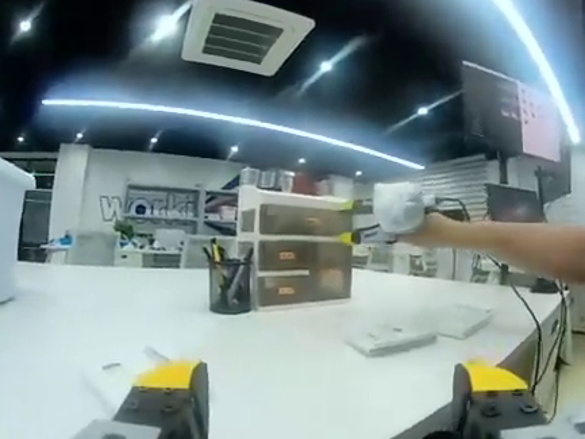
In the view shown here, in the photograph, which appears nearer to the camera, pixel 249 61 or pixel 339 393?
pixel 339 393

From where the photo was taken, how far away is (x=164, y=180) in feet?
16.674

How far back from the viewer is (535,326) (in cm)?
31.7

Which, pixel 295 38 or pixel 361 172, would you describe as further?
pixel 361 172

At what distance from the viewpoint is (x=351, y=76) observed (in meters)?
2.951

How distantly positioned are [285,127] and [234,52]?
2.058 meters

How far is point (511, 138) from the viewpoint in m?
0.833

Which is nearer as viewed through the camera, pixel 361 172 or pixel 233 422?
pixel 233 422

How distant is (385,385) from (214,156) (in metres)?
5.793

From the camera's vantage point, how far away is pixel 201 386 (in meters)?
0.099

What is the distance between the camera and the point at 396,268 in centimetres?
413.2

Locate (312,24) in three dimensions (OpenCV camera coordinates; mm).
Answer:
(100, -1470, 1787)

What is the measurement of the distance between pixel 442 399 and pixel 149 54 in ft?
11.363

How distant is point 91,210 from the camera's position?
14.300ft

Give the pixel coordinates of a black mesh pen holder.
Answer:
(230, 282)

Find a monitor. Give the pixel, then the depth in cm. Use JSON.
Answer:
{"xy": [511, 110], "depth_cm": 82.7}

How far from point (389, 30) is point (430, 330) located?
2.696 metres

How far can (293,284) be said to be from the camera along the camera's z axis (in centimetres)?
56.4

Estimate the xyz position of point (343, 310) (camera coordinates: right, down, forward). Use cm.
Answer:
(10.2, 18.4, 55.1)

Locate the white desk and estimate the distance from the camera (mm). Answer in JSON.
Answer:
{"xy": [299, 361], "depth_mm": 296}
